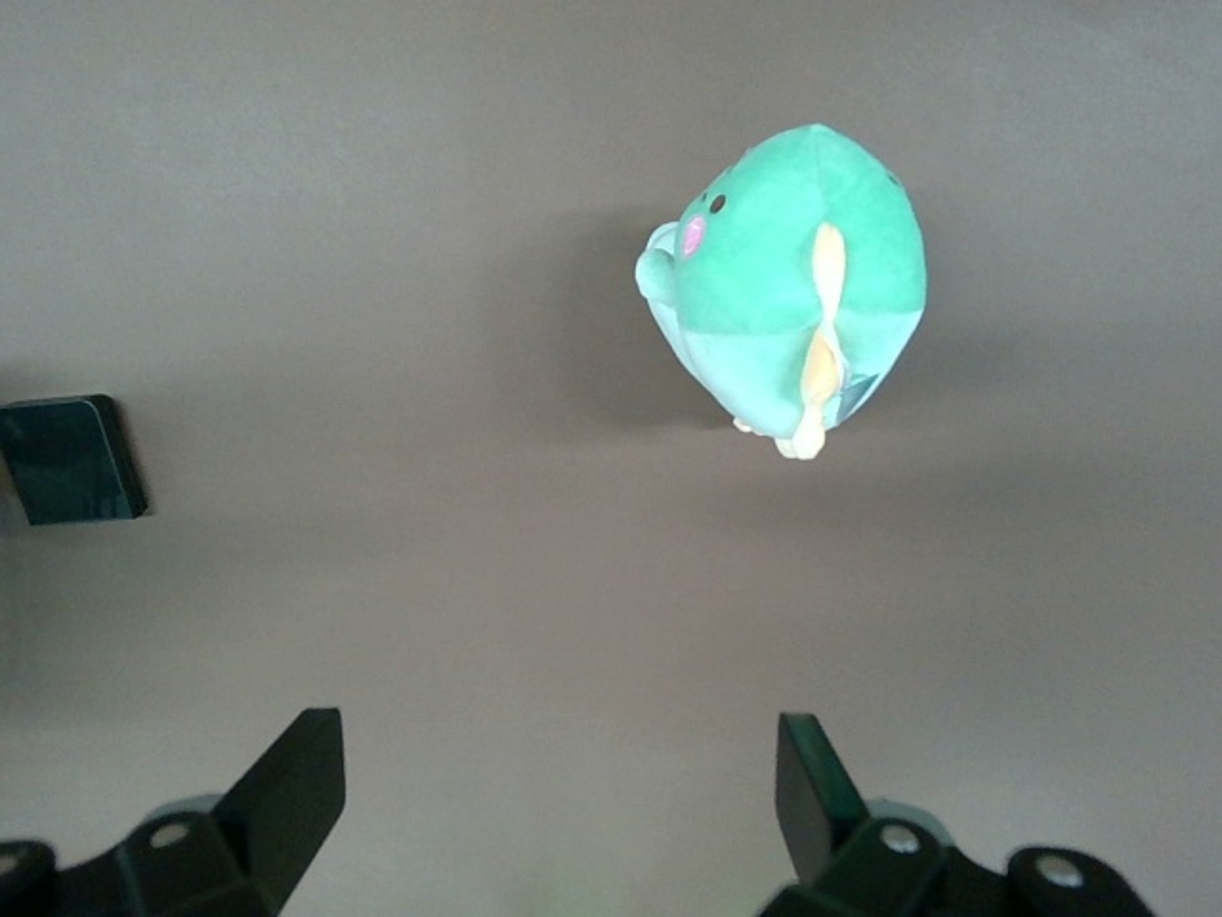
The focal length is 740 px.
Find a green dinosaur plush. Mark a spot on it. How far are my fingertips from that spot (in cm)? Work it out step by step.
Where the fingertips would meet: pixel (567, 730), depth ~ 16.4 cm
Green dinosaur plush: pixel (783, 287), depth ~ 27.9 cm
Forward = object depth - fingertip depth = 27.9 - 16.4 = 11.5 cm
Right of the fingertips ~ 7.4 cm
Down from the fingertips ~ -12.5 cm
Straight-line distance = sqrt(forward**2 + right**2 + down**2) = sqrt(11.5**2 + 7.4**2 + (-12.5)**2) = 18.5 cm
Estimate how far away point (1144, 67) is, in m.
0.41
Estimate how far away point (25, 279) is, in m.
0.46
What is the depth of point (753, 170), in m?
0.29
